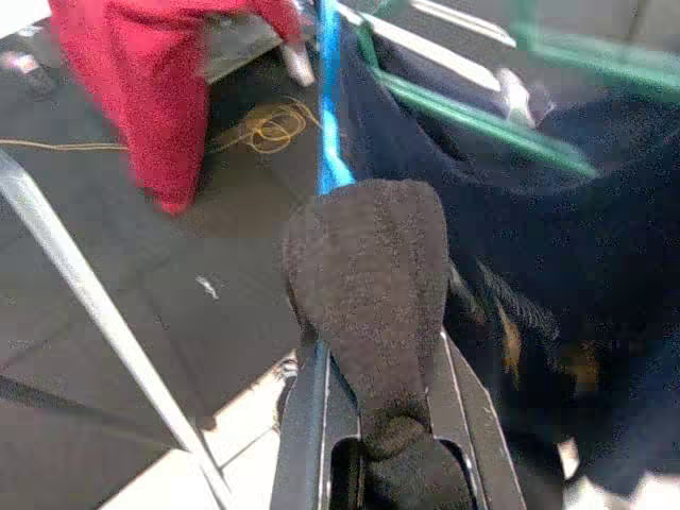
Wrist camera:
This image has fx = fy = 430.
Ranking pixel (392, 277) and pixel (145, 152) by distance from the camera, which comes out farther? pixel (145, 152)
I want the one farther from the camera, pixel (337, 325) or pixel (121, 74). pixel (121, 74)
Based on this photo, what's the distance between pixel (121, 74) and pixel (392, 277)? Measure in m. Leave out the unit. 1.110
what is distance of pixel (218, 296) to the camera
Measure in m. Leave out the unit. 0.960
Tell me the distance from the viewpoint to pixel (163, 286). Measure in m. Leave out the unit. 1.012
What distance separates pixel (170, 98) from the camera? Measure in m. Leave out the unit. 0.990
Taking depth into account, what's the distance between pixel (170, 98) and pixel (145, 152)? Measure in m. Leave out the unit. 0.157
